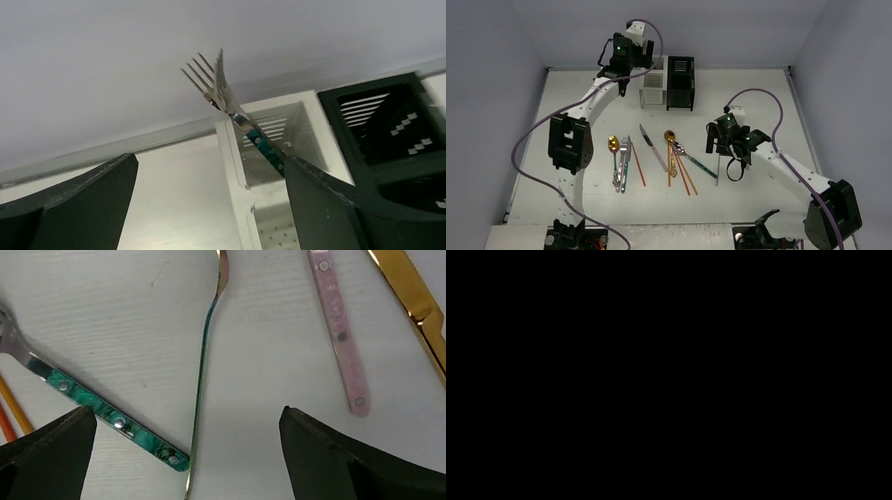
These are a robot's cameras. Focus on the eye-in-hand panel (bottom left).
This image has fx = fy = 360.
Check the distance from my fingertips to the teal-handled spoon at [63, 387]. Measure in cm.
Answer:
approximately 12.6 cm
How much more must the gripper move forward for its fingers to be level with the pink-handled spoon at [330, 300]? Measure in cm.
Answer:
approximately 9.6 cm
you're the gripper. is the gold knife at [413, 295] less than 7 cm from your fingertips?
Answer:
no
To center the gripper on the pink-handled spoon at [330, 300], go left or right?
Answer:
right
